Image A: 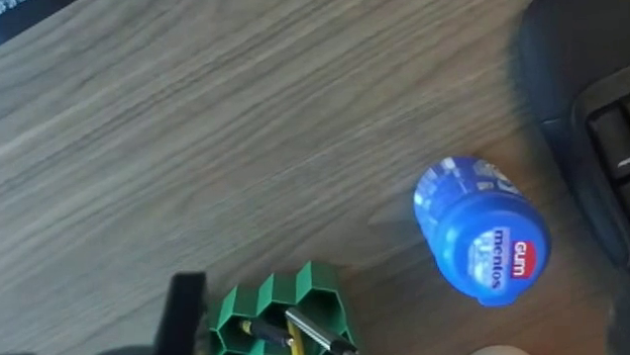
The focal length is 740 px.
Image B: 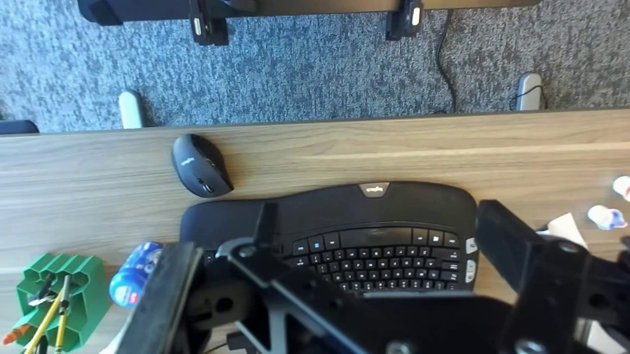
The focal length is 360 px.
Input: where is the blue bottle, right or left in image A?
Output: right
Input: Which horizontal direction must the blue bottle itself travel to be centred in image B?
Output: right
